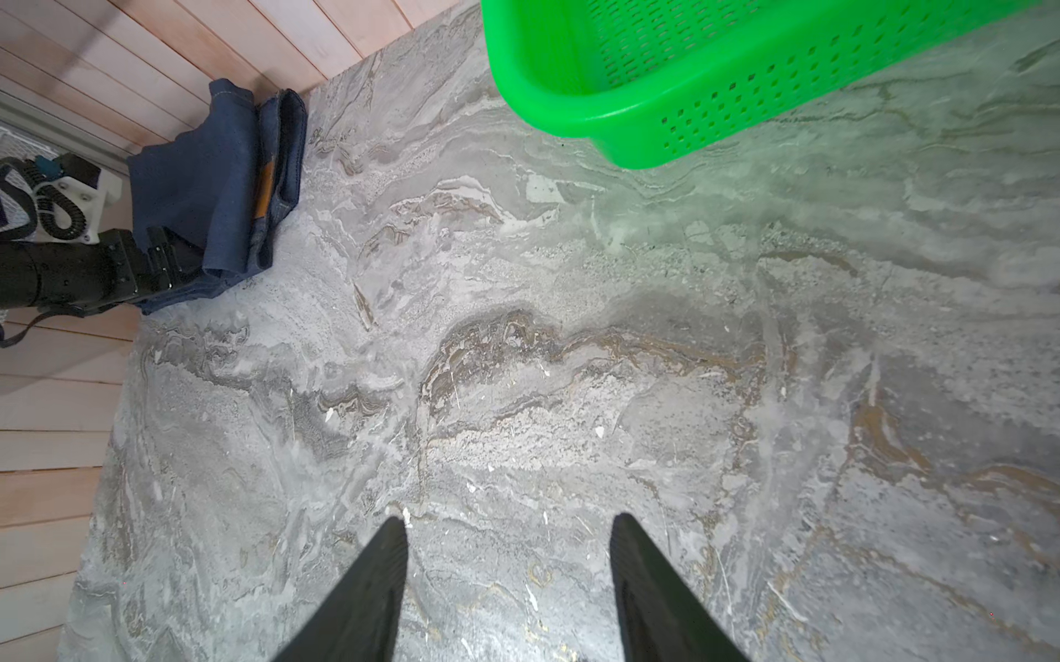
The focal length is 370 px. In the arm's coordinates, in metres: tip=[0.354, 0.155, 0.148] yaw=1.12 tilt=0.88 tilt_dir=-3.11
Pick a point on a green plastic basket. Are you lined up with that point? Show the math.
Green plastic basket: pixel (653, 76)
Spot straight below the gripper: (618, 482)
Offset right in the picture ≈ 0.048 m
Offset up in the picture ≈ 0.143 m
Picture right, in the arm's axes = (cos(yaw), sin(yaw)) = (cos(1.12), sin(1.12)) = (0.436, 0.900)
Picture up, in the arm's axes = (-sin(yaw), cos(yaw)) = (-0.900, 0.436)
Move = offset right * picture right + offset up * picture up = 0.048 * (0.436, 0.900) + 0.143 * (-0.900, 0.436) = (-0.108, 0.106) m
Target = tip + move = (0.354, 0.155) + (-0.108, 0.106) = (0.246, 0.261) m
Distance to move = sqrt((-0.108)^2 + 0.106^2) = 0.151 m
Lined up (within 0.02 m)? 0.151 >= 0.02, so no
